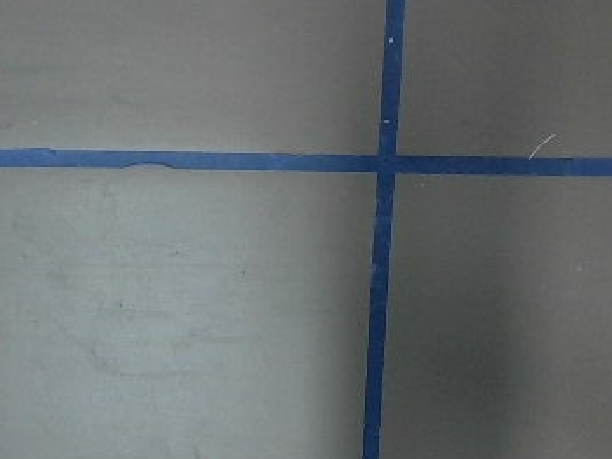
| est. distance the surface at (x=207, y=371) to the surface at (x=214, y=223) | 9 centimeters. |
| viewer distance to the surface at (x=225, y=79) | 45 centimeters. |
| viewer distance to the surface at (x=214, y=223) | 46 centimeters. |
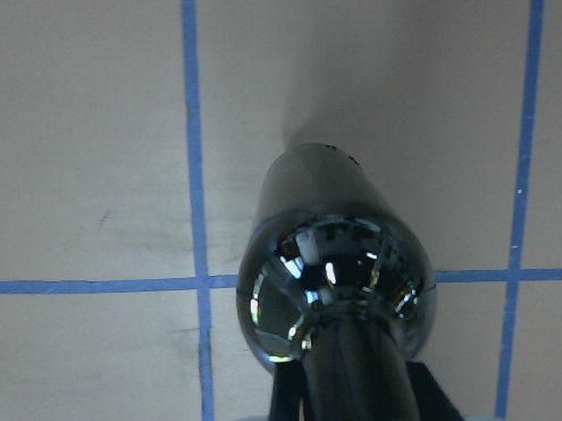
| est. distance the surface at (x=132, y=340) to the surface at (x=279, y=364) | 29 centimeters. |
| viewer distance to the surface at (x=374, y=240) | 17 centimeters. |
| viewer distance to the surface at (x=512, y=175) | 38 centimeters. |
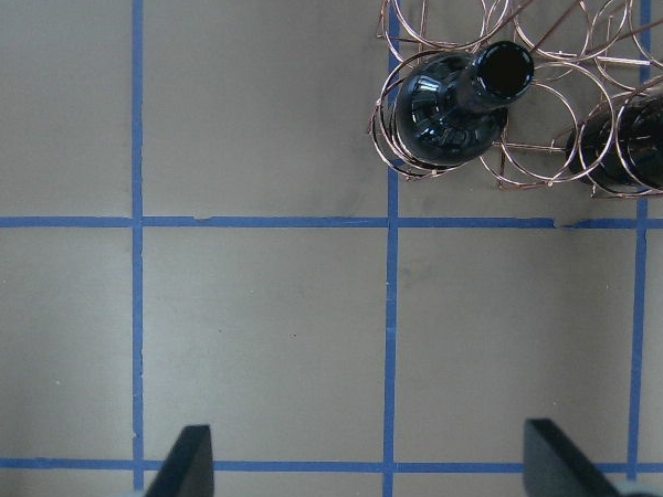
| est. distance the surface at (x=609, y=308) to the surface at (x=407, y=275) | 20 centimeters. |
| viewer distance to the surface at (x=170, y=226) | 49 centimeters. |
| viewer distance to the surface at (x=609, y=308) | 49 centimeters. |
